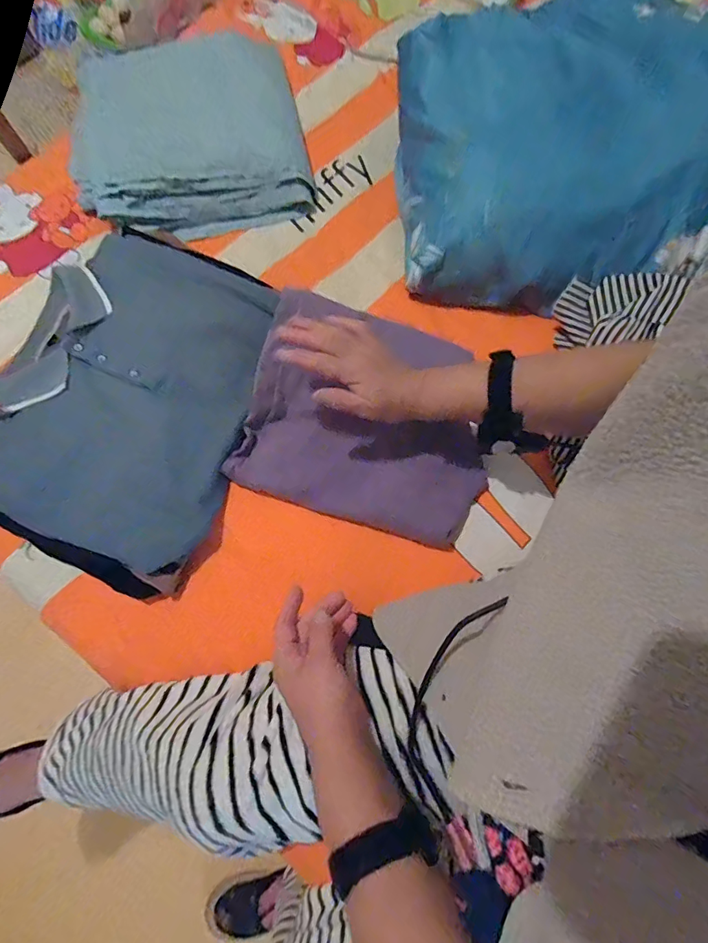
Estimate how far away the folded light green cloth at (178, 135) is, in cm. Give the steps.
Opposite edges: (71, 137), (304, 137)
Physical span ≈ 35.4 cm
Span in pixels = 304 - 71 = 233 px
Focal length ≈ 450 px
Distance = focal length * physical span / span in pixels = 450 * 35.4 / 233 = 68.4 cm
